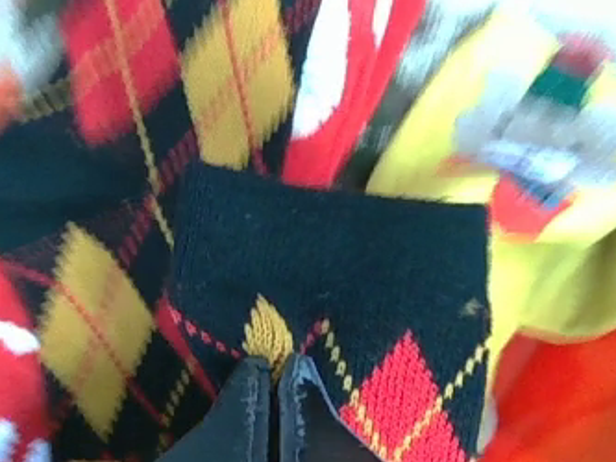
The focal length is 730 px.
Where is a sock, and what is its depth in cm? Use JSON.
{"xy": [363, 281], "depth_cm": 15.0}
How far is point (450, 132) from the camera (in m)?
0.234
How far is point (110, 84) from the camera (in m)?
0.203
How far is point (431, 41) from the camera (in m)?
0.237
